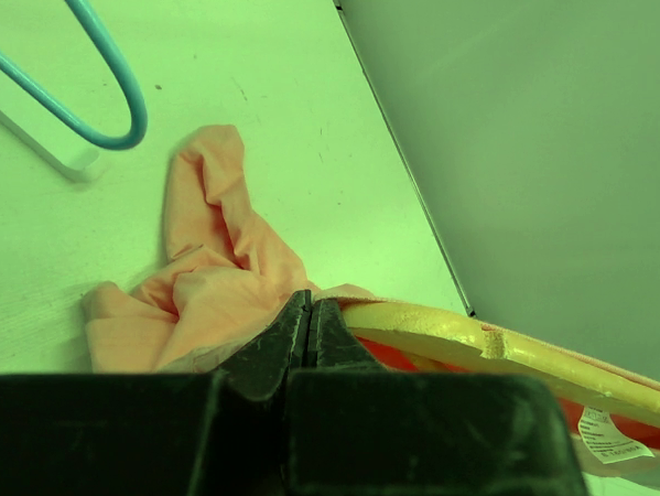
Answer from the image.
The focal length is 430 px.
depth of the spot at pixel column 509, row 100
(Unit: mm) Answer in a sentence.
The range from the camera to the spot at pixel column 509, row 100 is 679 mm.
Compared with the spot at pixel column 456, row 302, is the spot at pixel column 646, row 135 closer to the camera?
yes
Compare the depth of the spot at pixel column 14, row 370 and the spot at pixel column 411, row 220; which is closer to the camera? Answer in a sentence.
In this photo, of the spot at pixel column 14, row 370 and the spot at pixel column 411, row 220, the one closer to the camera is the spot at pixel column 14, row 370.
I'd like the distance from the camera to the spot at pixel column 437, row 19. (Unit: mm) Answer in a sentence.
Looking through the camera, the spot at pixel column 437, row 19 is about 711 mm away.
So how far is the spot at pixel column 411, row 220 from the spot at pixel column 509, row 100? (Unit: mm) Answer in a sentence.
distance from the spot at pixel column 411, row 220 to the spot at pixel column 509, row 100 is roughly 241 mm
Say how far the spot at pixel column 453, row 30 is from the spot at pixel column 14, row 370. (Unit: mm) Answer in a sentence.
The distance of the spot at pixel column 453, row 30 from the spot at pixel column 14, row 370 is about 731 mm.
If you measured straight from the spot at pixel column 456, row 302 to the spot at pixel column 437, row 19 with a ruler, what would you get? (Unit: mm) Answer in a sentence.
A string stretched from the spot at pixel column 456, row 302 to the spot at pixel column 437, row 19 would measure 471 mm.
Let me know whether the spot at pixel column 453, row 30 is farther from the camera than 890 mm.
no
